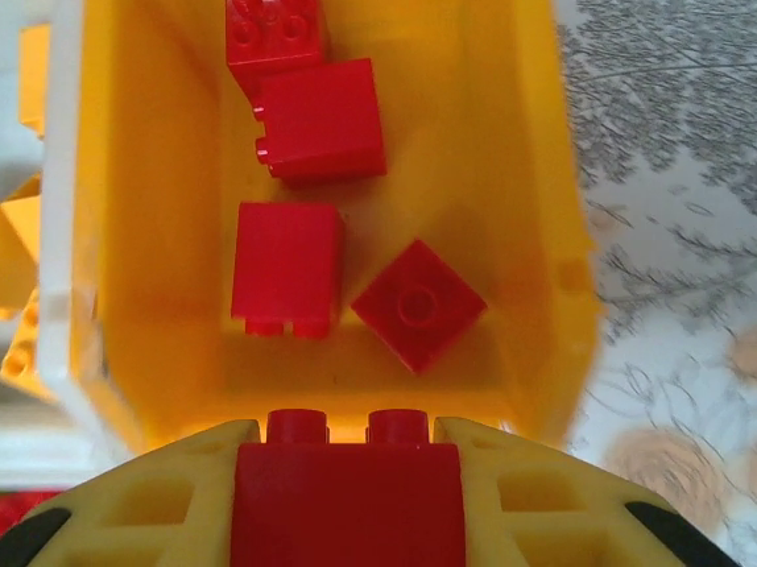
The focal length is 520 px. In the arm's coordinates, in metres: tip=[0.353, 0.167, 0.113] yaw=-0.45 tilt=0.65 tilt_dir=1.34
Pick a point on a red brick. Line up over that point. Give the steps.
Red brick: at (348, 526)
Going straight down, the gripper lands at: (345, 446)
Offset right in the image ≈ 0.005 m
Offset up in the image ≈ -0.004 m
Image right, in the arm's axes = (cos(yaw), sin(yaw)) = (cos(-0.45), sin(-0.45)) = (0.900, -0.435)
Image up, in the arm's axes = (-sin(yaw), cos(yaw)) = (0.435, 0.900)
Move = offset right × image right + offset up × image up = 0.005 × (0.900, -0.435) + (-0.004) × (0.435, 0.900) = (0.003, -0.006) m
Target = tip + move = (0.353, 0.167) + (0.003, -0.006) = (0.356, 0.161) m
Distance to move = √(0.003² + (-0.006)²) = 0.007 m
Lined up before the move (within 0.02 m)? 0.007 < 0.02, so yes
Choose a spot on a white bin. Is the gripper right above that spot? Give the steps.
White bin: at (63, 173)
Going straight down, the gripper lands at: (345, 446)
Offset right in the image ≈ -0.075 m
Offset up in the image ≈ 0.063 m
Image right, in the arm's axes = (cos(yaw), sin(yaw)) = (cos(-0.45), sin(-0.45)) = (0.900, -0.435)
Image up, in the arm's axes = (-sin(yaw), cos(yaw)) = (0.435, 0.900)
Move = offset right × image right + offset up × image up = -0.075 × (0.900, -0.435) + 0.063 × (0.435, 0.900) = (-0.040, 0.089) m
Target = tip + move = (0.353, 0.167) + (-0.040, 0.089) = (0.313, 0.256) m
Distance to move = √((-0.040)² + 0.089²) = 0.098 m
Lined up (within 0.02 m)? 0.098 ≥ 0.02, so no
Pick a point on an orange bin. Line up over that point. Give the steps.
Orange bin: at (532, 131)
Going straight down, the gripper lands at: (345, 446)
Offset right in the image ≈ 0.042 m
Offset up in the image ≈ 0.066 m
Image right, in the arm's axes = (cos(yaw), sin(yaw)) = (cos(-0.45), sin(-0.45)) = (0.900, -0.435)
Image up, in the arm's axes = (-sin(yaw), cos(yaw)) = (0.435, 0.900)
Move = offset right × image right + offset up × image up = 0.042 × (0.900, -0.435) + 0.066 × (0.435, 0.900) = (0.067, 0.041) m
Target = tip + move = (0.353, 0.167) + (0.067, 0.041) = (0.420, 0.208) m
Distance to move = √(0.067² + 0.041²) = 0.079 m
Lined up before the move (within 0.02 m)? 0.079 ≥ 0.02, so no
